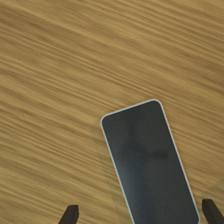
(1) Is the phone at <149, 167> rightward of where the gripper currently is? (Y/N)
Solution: Y
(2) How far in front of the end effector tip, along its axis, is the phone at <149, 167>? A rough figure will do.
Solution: 7 cm
